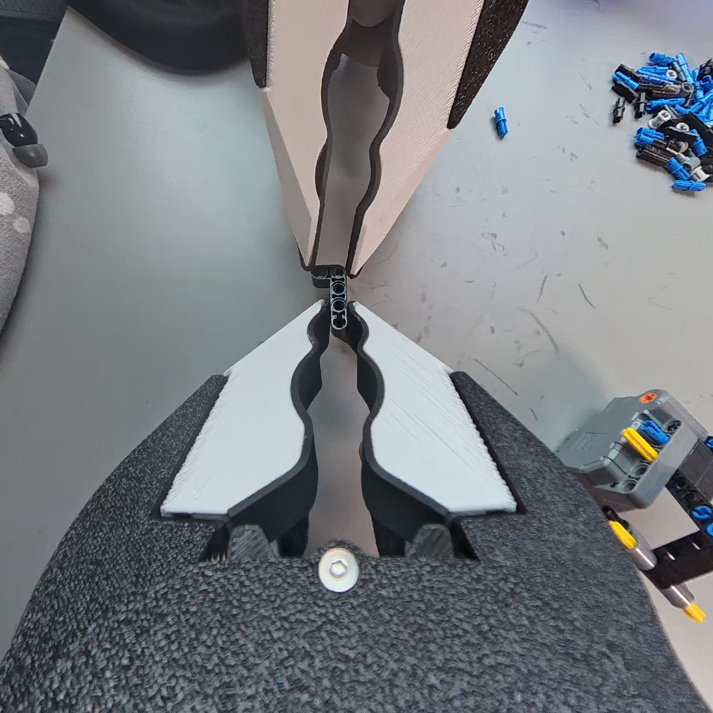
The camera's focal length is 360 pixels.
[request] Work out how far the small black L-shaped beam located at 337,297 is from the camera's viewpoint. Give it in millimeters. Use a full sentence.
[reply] The range from the camera to the small black L-shaped beam located at 337,297 is 149 mm.
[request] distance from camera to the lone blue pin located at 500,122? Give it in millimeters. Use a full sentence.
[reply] Along the camera's viewing axis, the lone blue pin located at 500,122 is 203 mm out.
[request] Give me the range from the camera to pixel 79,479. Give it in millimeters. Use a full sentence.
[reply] Pixel 79,479 sits 145 mm from the camera.
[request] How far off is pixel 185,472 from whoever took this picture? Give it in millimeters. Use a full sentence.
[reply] Pixel 185,472 is at a depth of 70 mm.
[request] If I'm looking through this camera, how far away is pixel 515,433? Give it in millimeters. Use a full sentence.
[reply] In this image, the depth of pixel 515,433 is roughly 81 mm.
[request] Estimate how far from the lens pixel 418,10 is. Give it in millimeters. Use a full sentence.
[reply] The range from the camera to pixel 418,10 is 106 mm.
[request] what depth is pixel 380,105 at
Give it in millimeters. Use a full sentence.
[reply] From the viewpoint of this photo, pixel 380,105 is 200 mm away.
